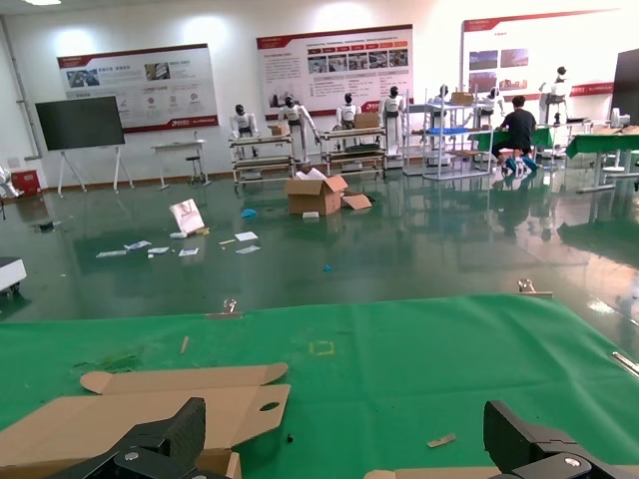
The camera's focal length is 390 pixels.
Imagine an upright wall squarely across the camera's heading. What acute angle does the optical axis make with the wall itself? Roughly 74°.
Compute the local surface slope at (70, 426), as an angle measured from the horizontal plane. Roughly 16°.
